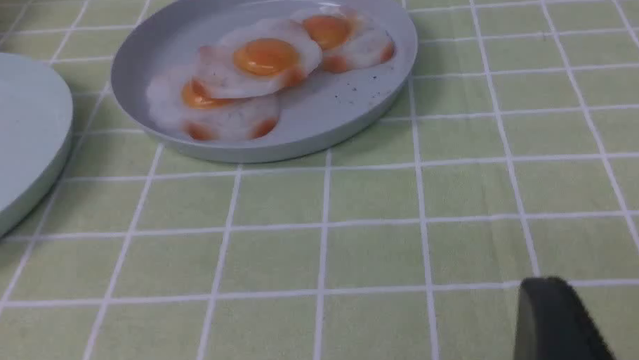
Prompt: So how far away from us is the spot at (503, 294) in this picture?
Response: Looks like 27.2 cm.

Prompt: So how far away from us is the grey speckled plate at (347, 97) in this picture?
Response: Looks like 37.9 cm.

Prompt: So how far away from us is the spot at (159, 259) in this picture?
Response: Looks like 30.8 cm.

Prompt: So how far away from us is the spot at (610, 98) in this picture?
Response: Looks like 35.6 cm.

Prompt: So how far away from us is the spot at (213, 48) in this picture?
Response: Looks like 39.7 cm.

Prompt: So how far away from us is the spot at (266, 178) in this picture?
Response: Looks like 34.0 cm.

